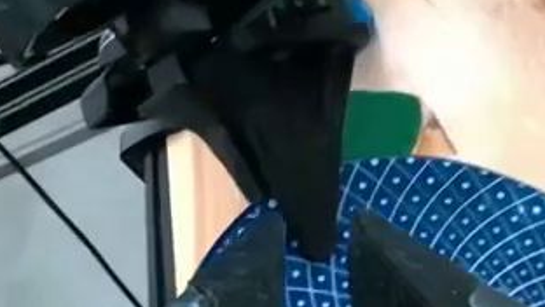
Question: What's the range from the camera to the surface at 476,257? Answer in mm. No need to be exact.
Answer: From where the picture was taken, the surface at 476,257 is about 223 mm away.

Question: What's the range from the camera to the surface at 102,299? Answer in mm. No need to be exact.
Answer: From where the picture was taken, the surface at 102,299 is about 1388 mm away.

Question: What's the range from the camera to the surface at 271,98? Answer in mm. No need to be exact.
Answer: From where the picture was taken, the surface at 271,98 is about 187 mm away.

